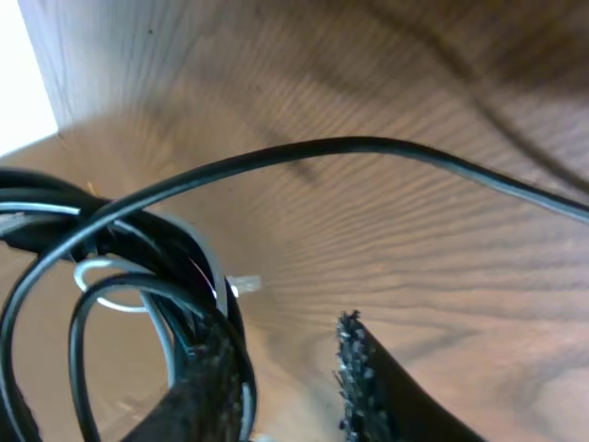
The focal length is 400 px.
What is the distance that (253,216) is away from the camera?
0.920 ft

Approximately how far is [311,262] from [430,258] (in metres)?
0.095

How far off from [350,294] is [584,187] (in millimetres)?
142

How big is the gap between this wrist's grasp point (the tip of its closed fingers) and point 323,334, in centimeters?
20.9

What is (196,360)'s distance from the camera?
0.081 m

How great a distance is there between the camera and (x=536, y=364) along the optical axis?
6.02 inches

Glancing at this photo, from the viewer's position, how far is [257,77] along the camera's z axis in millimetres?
191

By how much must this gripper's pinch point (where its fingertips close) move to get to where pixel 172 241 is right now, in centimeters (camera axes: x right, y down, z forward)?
(-3.3, -2.8, 2.8)

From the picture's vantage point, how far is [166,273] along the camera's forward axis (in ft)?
0.401

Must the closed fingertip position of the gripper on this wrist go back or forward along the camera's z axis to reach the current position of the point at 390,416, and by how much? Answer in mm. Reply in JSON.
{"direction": "back", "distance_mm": 36}

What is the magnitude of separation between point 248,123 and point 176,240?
0.113 metres

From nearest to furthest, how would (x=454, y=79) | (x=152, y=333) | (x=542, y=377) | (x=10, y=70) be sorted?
(x=454, y=79) → (x=542, y=377) → (x=10, y=70) → (x=152, y=333)

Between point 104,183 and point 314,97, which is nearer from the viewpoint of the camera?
point 314,97

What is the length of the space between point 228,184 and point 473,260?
0.585 feet

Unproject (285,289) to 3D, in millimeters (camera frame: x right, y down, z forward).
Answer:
(-7, 52, 304)

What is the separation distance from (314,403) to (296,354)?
0.243 ft

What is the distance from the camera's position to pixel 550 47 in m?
0.097

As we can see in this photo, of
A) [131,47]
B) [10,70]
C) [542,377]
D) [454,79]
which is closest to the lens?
[454,79]

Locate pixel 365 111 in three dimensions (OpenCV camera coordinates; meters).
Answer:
(0.026, -0.041, 0.151)

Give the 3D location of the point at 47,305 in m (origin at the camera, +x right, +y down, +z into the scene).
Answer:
(-0.495, 0.168, 0.767)

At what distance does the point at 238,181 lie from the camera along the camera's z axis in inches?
10.52

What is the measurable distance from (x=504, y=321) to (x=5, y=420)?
0.206 m

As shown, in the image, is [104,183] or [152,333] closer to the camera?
[104,183]

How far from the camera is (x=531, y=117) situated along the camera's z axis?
4.25 inches

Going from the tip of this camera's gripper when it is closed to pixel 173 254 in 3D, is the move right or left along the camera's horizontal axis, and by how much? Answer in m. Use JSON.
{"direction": "left", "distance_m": 0.032}

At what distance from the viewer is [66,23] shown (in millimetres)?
382

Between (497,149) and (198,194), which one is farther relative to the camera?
(198,194)
